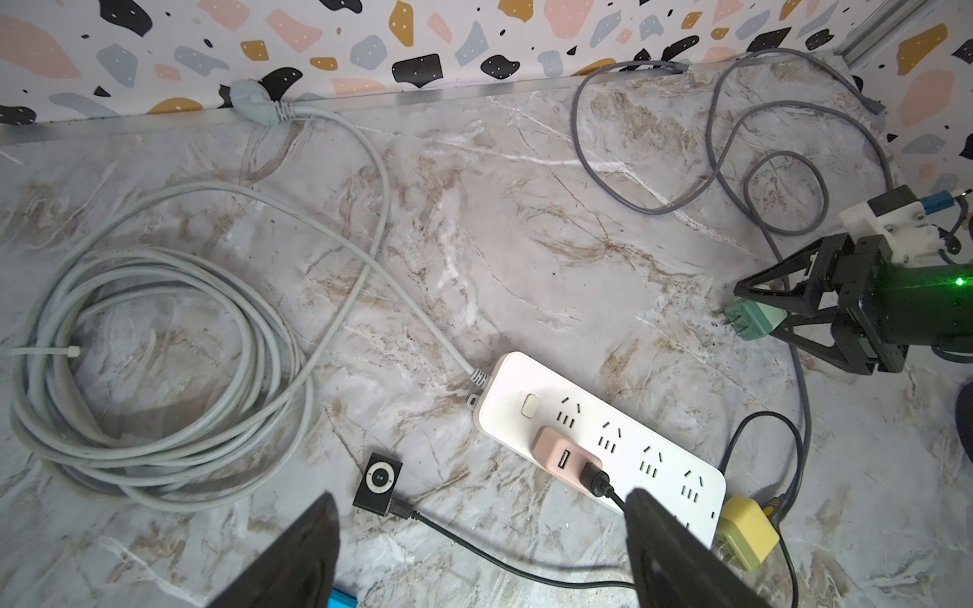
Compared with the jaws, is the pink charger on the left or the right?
Right
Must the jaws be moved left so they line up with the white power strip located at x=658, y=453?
No
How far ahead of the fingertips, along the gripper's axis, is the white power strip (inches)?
6.2 inches
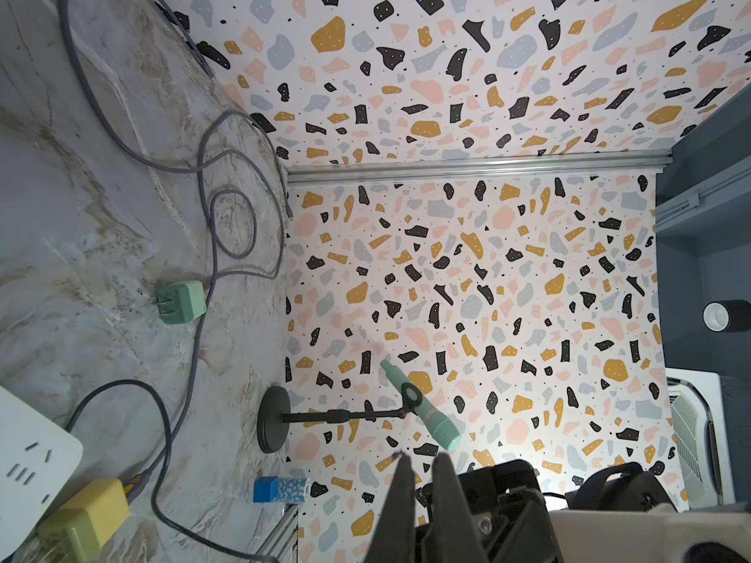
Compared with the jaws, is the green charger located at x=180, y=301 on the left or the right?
Left
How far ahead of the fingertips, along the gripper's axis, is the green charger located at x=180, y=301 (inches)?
9.9 inches
